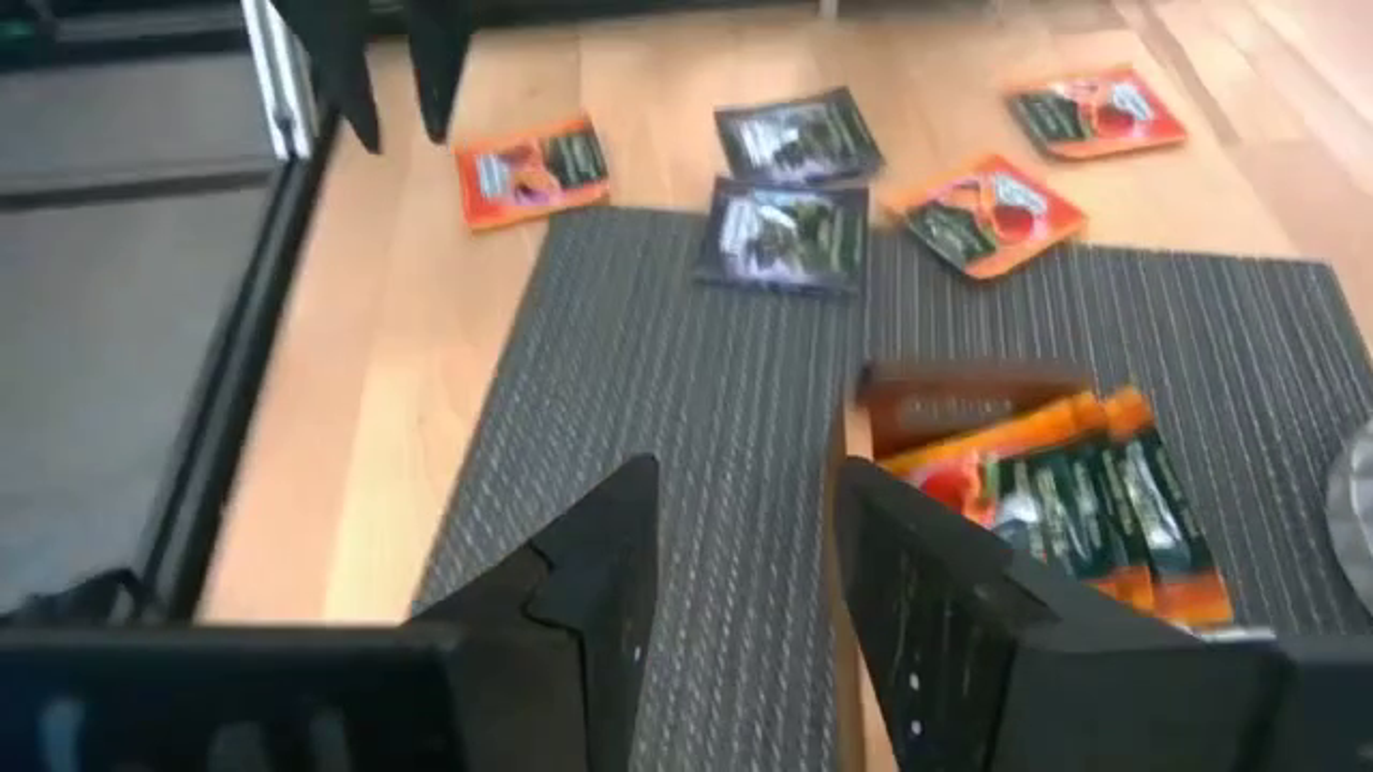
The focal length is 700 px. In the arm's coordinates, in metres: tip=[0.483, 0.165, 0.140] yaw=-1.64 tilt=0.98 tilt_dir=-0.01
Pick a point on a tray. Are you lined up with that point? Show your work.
Tray: pixel (970, 404)
Spot straight below the gripper: (750, 699)
Offset right in the image ≈ 0.070 m
Offset up in the image ≈ 0.072 m
Image right, in the arm's axes = (cos(yaw), sin(yaw)) = (cos(-1.64), sin(-1.64)) = (-0.069, -0.998)
Image up, in the arm's axes = (-sin(yaw), cos(yaw)) = (0.998, -0.069)
Move = offset right × image right + offset up × image up = 0.070 × (-0.069, -0.998) + 0.072 × (0.998, -0.069) = (0.067, -0.075) m
Goal = tip + move = (0.483, 0.165) + (0.067, -0.075) = (0.550, 0.090) m
Length of the move = √(0.067² + (-0.075)²) = 0.101 m
Lined up (within 0.02 m)? 0.101 ≥ 0.02, so no
